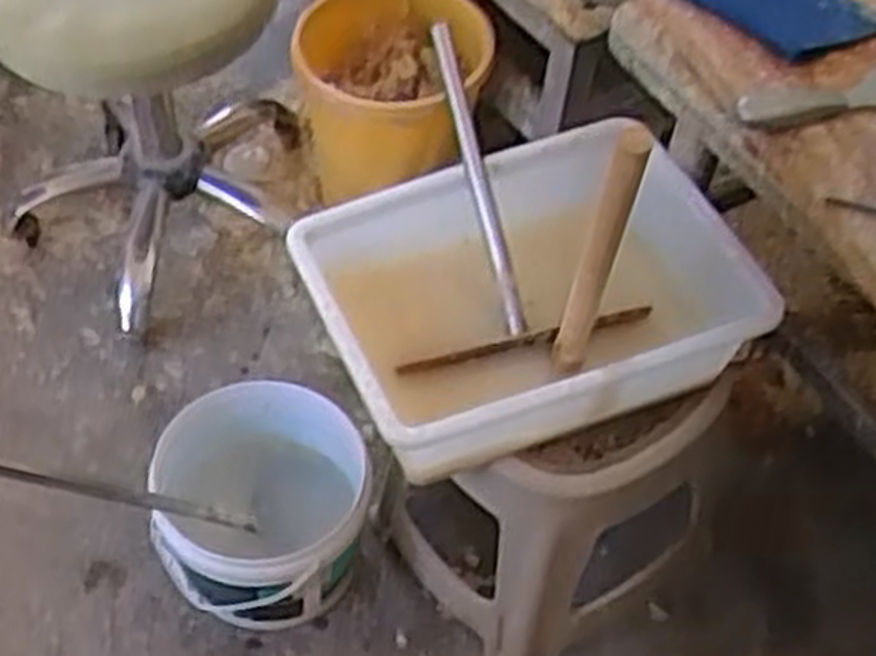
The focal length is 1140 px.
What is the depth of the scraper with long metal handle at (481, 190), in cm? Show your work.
Endpoints: (440, 23), (440, 370)
True span ≈ 31.6 cm
Span in the image = 370 - 23 = 347 px
Distance = focal length × true span / span in the image = 1140 × 31.6 / 347 = 103.8 cm
